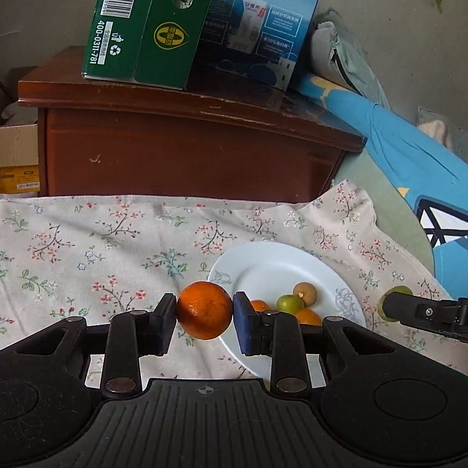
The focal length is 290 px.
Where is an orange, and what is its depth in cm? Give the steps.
Pixel: (205, 306)
Edges: (198, 338), (210, 282)
Apparent size = √((210 - 198)² + (338 - 282)²) = 57 px
Physical size ≈ 3.0 cm
Depth = focal length × physical size / apparent size = 290 × 3.0 / 57 = 15.3 cm
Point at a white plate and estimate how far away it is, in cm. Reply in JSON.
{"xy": [265, 270], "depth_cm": 35.2}
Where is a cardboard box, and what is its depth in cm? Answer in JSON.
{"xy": [152, 4], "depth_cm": 21.8}
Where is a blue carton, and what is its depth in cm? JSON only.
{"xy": [263, 4], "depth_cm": 42.2}
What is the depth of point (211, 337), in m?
0.14
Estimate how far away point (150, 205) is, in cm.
37.7
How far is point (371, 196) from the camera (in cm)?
40.4
